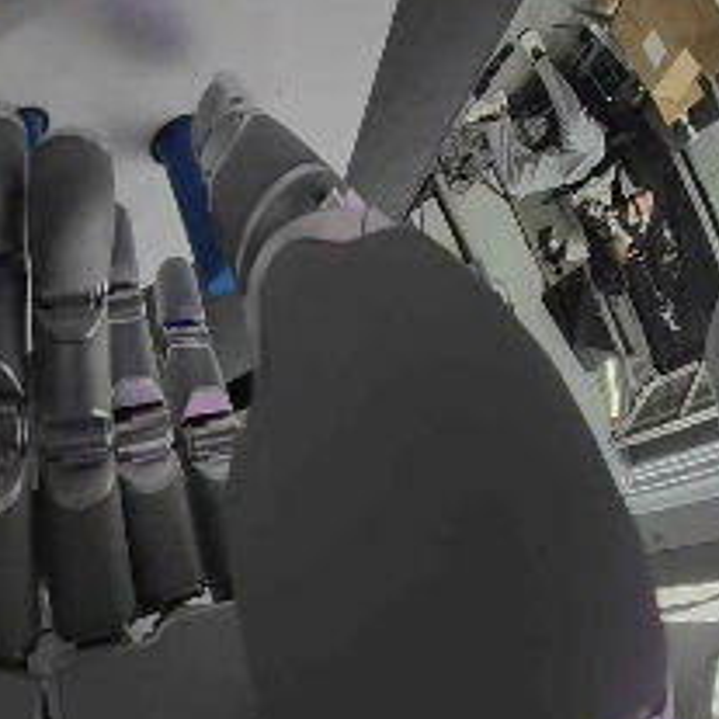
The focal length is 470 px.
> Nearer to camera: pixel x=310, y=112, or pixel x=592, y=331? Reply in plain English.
Pixel x=310, y=112 is closer.
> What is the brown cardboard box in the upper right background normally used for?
Storing or shipping things
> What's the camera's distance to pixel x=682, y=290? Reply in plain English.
Around 7.2 ft.
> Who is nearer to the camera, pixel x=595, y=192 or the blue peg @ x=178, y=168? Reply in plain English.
Pretty sure it's the blue peg @ x=178, y=168.
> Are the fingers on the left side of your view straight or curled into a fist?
Mostly straight
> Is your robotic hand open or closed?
Your hand is open, with its fingers extended.
